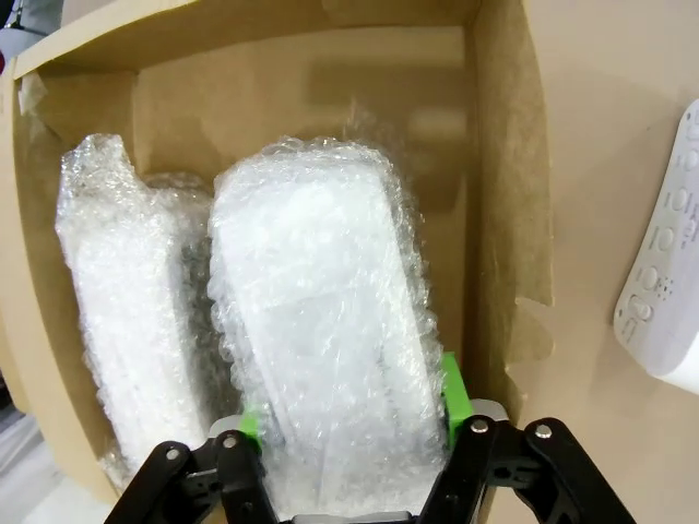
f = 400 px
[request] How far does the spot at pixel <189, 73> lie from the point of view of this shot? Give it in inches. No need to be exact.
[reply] 7 in
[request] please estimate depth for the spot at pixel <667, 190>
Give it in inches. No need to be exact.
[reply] 6 in
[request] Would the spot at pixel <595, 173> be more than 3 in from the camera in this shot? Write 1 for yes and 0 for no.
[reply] 1
